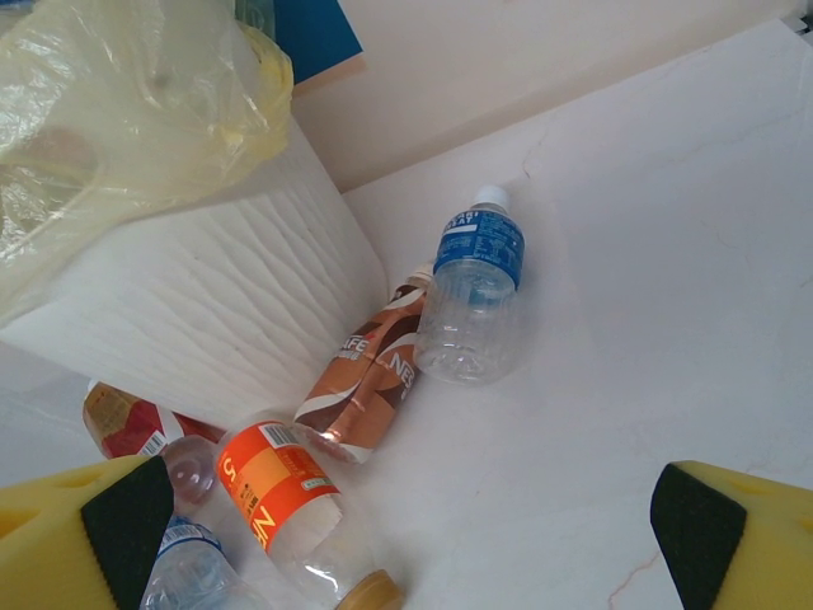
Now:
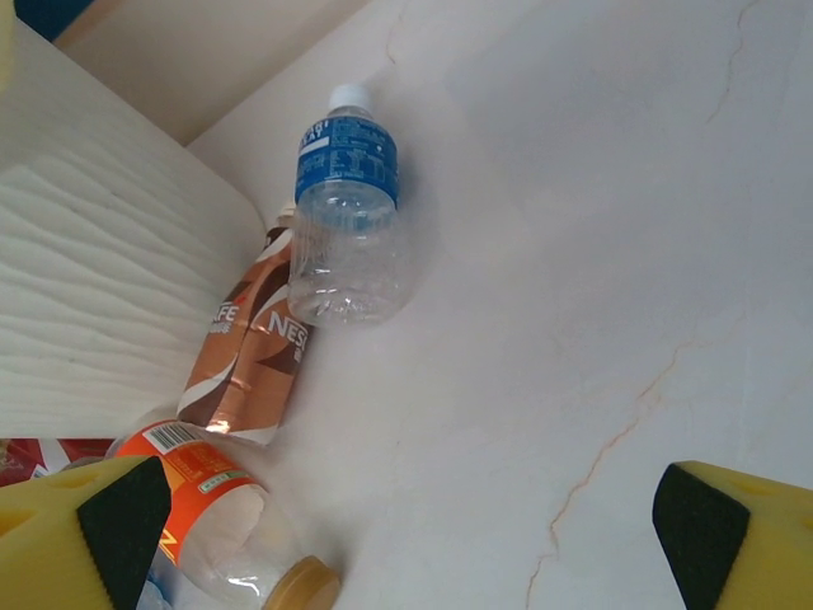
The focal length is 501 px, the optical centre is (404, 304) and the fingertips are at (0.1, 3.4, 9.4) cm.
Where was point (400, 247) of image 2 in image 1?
[512, 326]
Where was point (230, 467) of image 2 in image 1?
[324, 475]
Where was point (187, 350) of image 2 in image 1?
[312, 366]
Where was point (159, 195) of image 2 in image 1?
[332, 237]
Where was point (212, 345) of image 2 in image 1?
[339, 367]
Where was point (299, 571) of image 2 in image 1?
[370, 581]
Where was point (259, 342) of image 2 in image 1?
[379, 375]
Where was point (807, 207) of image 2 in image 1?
out of view
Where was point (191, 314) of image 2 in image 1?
[325, 338]
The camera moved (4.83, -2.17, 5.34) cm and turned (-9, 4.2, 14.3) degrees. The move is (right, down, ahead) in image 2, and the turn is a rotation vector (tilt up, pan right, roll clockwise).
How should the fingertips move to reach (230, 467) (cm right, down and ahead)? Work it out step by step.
Match in image 1: (324, 475)
Lens distortion: small
Corrected for the turn = (324, 475) rotated by (9, -4.2, -14.3) degrees = (324, 411)
Shift in x = 324 - 230 = 94 px
Pixels from centre = 324 - 404 = -80 px
Depth = (focal length * move right - pixels from centre * move ahead) / shift = (501 * 4.83 - (-80) * 5.34) / 94 = (2419.83 - (-427.2)) / 94 = 2847.03 / 94 = 30.3 cm
Right of the camera = (x - centre x) * depth / focal length = (230 - 404) * 30.3 / 501 = -10.5 cm
Down from the camera = (y - centre y) * depth / focal length = (467 - 304) * 30.3 / 501 = 9.9 cm
Offset = (right, down, depth) - fingertips = (-10.5, 9.9, 30.3) - (0.1, 3.4, 9.4) = (-10.6, 6.5, 20.9) cm
Would closing now pinch that exact spot? no
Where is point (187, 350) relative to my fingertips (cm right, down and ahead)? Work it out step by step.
Match in image 1: (312, 366)
Lens distortion: small
Corrected for the turn = (312, 366) rotated by (9, -4.2, -14.3) degrees = (284, 314)
Shift in x = 284 - 187 = 97 px
Pixels from centre = 284 - 404 = -120 px
Depth = (focal length * move right - pixels from centre * move ahead) / shift = (501 * 4.83 - (-120) * 5.34) / 97 = (2419.83 - (-640.8)) / 97 = 3060.63 / 97 = 31.6 cm
Right of the camera = (x - centre x) * depth / focal length = (187 - 404) * 31.6 / 501 = -13.7 cm
Down from the camera = (y - centre y) * depth / focal length = (350 - 304) * 31.6 / 501 = 2.9 cm
Offset = (right, down, depth) - fingertips = (-13.7, 2.9, 31.6) - (0.1, 3.4, 9.4) = (-13.8, -0.5, 22.2) cm
Would closing now pinch that exact spot? no
